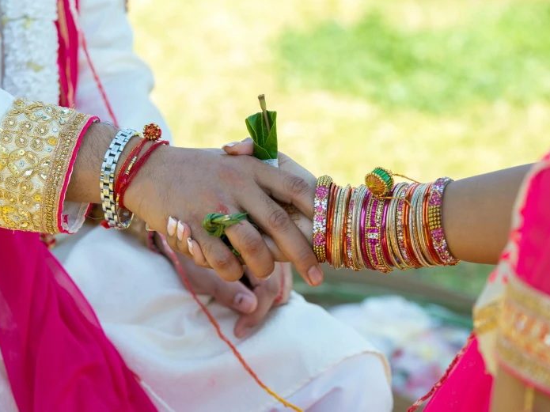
1. Let me know the depth of the pink bangle at (438, 221). (in centimeters)
~84.5 cm.
2. please estimate depth for the sequined gold cuff at (33, 165)
(in centimeters)
~90.3 cm.
3. What's farther from the viewpoint: the pink and gold bangle at (320, 217) or point (157, 266)?
Point (157, 266).
4. The pink bangle at (438, 221) and the red thread bracelet at (135, 163): distance in centimeters?
~24.9 cm.
5. please estimate depth for the red thread bracelet at (135, 163)
(in centimeters)
~91.9 cm.
6. For point (331, 333) and the gold bangle at (393, 228), how much farther from the camera is the first in centimeters?
~17.5 cm.
7. Taking 180 cm as the threshold, is point (224, 206) beyond it from the camera?
No.
8. From this vantage point, how far off is point (104, 166) in centimeters?
~91.3 cm.
